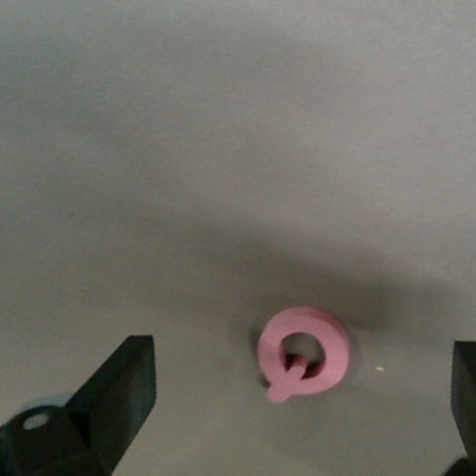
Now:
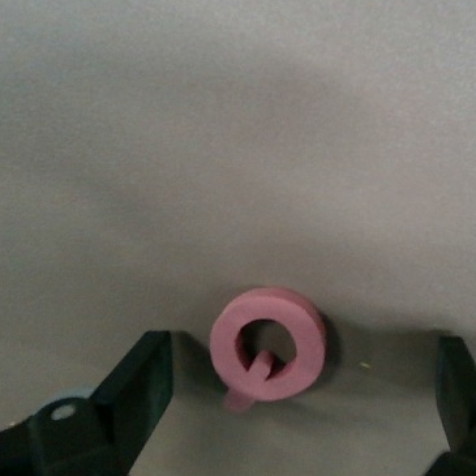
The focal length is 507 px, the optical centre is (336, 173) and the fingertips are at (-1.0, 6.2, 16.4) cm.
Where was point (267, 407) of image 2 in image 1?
[302, 399]
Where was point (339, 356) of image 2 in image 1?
[361, 359]
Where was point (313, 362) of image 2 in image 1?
[340, 365]
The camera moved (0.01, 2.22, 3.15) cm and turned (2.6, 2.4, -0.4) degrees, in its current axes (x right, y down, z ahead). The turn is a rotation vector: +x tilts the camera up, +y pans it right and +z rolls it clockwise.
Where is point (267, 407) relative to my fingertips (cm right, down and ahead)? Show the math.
Same point in image 1: (302, 399)
Lens distortion: small
Corrected for the turn = (302, 399) rotated by (-2.6, -2.4, 0.4) degrees = (278, 428)
Disparity in y = 428 - 407 = 21 px
Pixels from centre = 428 - 173 = 255 px
Depth = (focal length · move down - pixels from centre · move ahead) / disparity = (507 · 2.22 - 255 · 3.15) / 21 = (1125.54 - 803.25) / 21 = 322.29 / 21 = 15.3 cm
Right of the camera = (x - centre x) · depth / focal length = (267 - 336) · 15.3 / 507 = -2.1 cm
Down from the camera = (y - centre y) · depth / focal length = (407 - 173) · 15.3 / 507 = 7.1 cm
From the fingertips = (right, down, depth) - fingertips = (-2.1, 7.1, 15.3) - (-1.0, 6.2, 16.4) = (-1.1, 0.9, -1.1) cm
Between the fingers? yes
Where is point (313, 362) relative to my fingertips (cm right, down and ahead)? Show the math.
Same point in image 1: (340, 365)
Lens distortion: small
Corrected for the turn = (340, 365) rotated by (-2.6, -2.4, 0.4) degrees = (317, 392)
Disparity in y = 392 - 362 = 30 px
Pixels from centre = 392 - 173 = 219 px
Depth = (focal length · move down - pixels from centre · move ahead) / disparity = (507 · 2.22 - 219 · 3.15) / 30 = (1125.54 - 689.85) / 30 = 435.69 / 30 = 14.5 cm
Right of the camera = (x - centre x) · depth / focal length = (313 - 336) · 14.5 / 507 = -0.7 cm
Down from the camera = (y - centre y) · depth / focal length = (362 - 173) · 14.5 / 507 = 5.4 cm
From the fingertips = (right, down, depth) - fingertips = (-0.7, 5.4, 14.5) - (-1.0, 6.2, 16.4) = (0.3, -0.8, -1.9) cm
Between the fingers? yes
